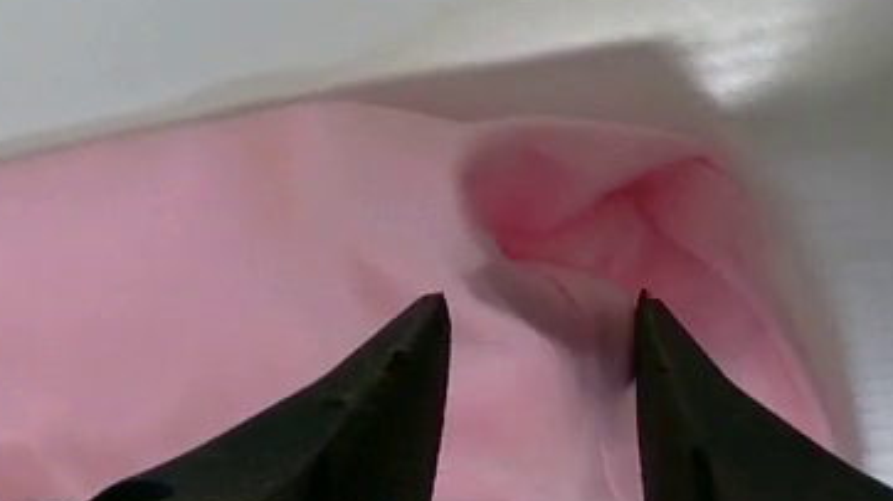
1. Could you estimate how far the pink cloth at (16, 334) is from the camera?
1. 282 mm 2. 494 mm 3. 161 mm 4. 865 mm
1.
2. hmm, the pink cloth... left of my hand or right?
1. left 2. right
1.
